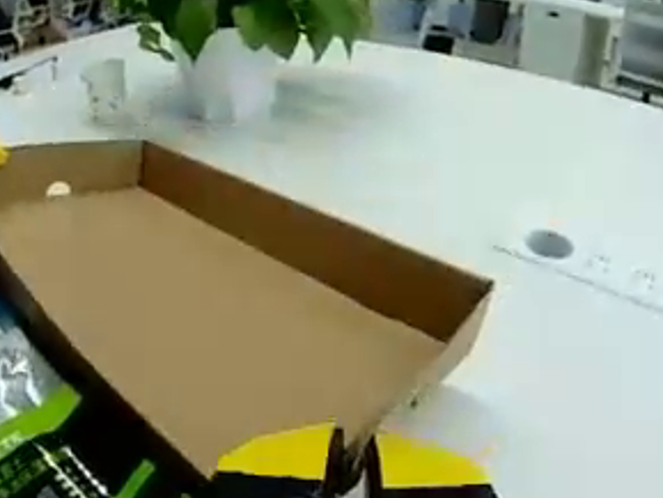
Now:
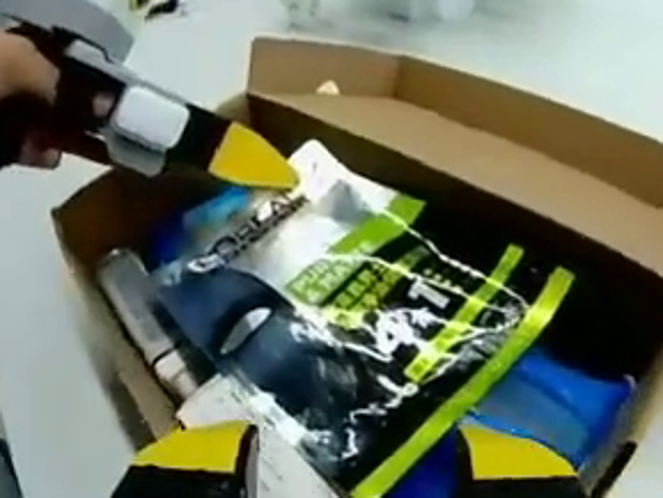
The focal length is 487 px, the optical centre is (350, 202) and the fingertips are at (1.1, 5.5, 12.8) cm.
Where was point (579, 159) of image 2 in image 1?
[317, 267]
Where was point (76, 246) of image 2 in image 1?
out of view
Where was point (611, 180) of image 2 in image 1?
[345, 289]
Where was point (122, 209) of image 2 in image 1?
out of view
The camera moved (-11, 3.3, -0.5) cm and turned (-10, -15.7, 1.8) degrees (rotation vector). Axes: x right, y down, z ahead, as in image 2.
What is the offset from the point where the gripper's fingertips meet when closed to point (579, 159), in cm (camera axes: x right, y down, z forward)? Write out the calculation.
Same point in image 1: (317, 267)
Lens distortion: too large to triangulate
Depth by eye: about 30.3 cm
Right of the camera: about 15.5 cm
Down from the camera: about -2.9 cm
Offset = (right, down, depth) - fingertips = (15.5, -2.9, 30.3) - (1.1, 5.5, 12.8) = (14.4, -8.4, 17.5) cm
Is that point where the fingertips would close? no
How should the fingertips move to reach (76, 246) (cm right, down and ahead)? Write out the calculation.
Same point in image 1: out of view, so can't triangulate
Depth by eye: about 26.0 cm
Right of the camera: about -16.5 cm
Down from the camera: about 2.7 cm
Offset = (right, down, depth) - fingertips = (-16.5, 2.7, 26.0) - (1.1, 5.5, 12.8) = (-17.6, -2.8, 13.2) cm
Is that point where the fingertips would close? no
